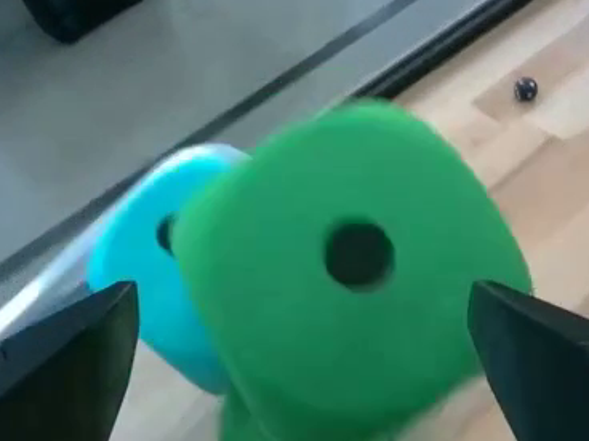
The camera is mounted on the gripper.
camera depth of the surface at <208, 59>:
215.2 centimeters.
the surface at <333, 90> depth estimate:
184.6 centimeters.
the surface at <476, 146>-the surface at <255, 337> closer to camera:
The surface at <255, 337>.
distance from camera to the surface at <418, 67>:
48.3 centimeters.
